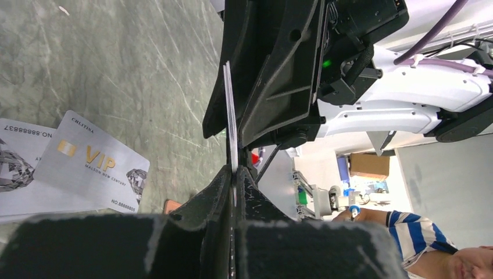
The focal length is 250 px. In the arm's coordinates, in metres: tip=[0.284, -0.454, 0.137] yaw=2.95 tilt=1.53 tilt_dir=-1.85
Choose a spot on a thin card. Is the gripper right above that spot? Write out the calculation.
Thin card: pixel (89, 165)
Where the gripper would land: (104, 197)
Gap right in the picture ≈ -0.022 m
Gap up in the picture ≈ 0.017 m
Picture right, in the arm's axes = (cos(yaw), sin(yaw)) = (cos(2.95), sin(2.95)) = (-0.982, 0.190)
Picture up, in the arm's axes = (-sin(yaw), cos(yaw)) = (-0.190, -0.982)
Move = gap right · picture right + gap up · picture up = -0.022 · (-0.982, 0.190) + 0.017 · (-0.190, -0.982) = (0.018, -0.021) m
Goal = tip + move = (0.284, -0.454) + (0.018, -0.021) = (0.302, -0.475) m
Distance to move = √(0.018² + (-0.021)²) = 0.028 m
Lined up (within 0.02 m)? 0.028 ≥ 0.02, so no
